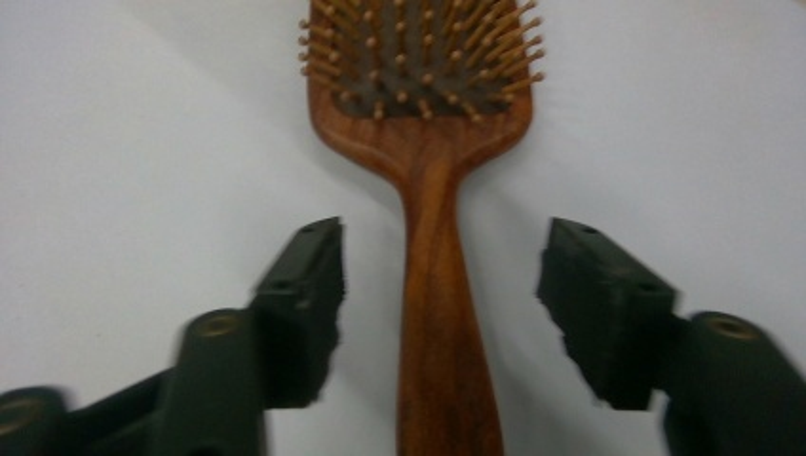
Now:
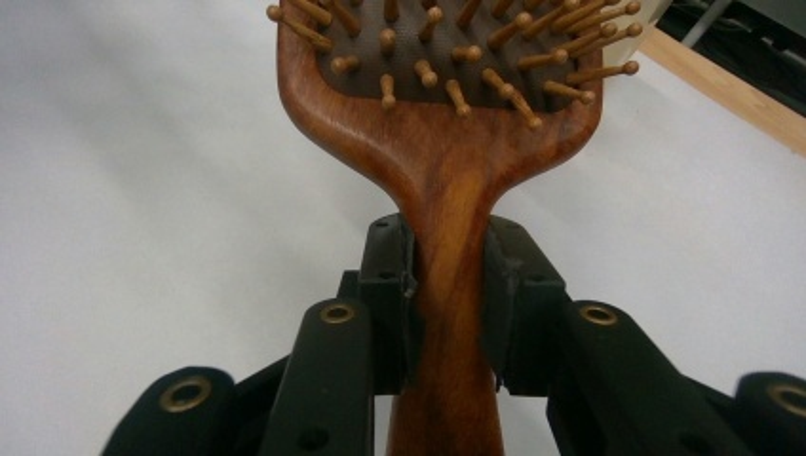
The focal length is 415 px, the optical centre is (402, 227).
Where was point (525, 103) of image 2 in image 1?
moved
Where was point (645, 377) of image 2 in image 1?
on the gripper
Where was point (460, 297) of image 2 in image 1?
moved
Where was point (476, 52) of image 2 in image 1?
moved
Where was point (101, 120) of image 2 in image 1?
out of view
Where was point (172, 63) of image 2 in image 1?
out of view
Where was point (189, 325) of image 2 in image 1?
out of view
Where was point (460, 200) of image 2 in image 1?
moved
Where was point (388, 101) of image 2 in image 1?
moved
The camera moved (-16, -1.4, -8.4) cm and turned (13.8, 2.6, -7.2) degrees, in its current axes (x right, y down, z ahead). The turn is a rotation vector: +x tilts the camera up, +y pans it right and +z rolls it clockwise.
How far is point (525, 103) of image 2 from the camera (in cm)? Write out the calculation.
In image 1: it moved, so can't triangulate
Depth: about 8.0 cm
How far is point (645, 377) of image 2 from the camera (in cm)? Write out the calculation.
In image 1: it moves with the camera, so can't triangulate
Depth: about 5.4 cm
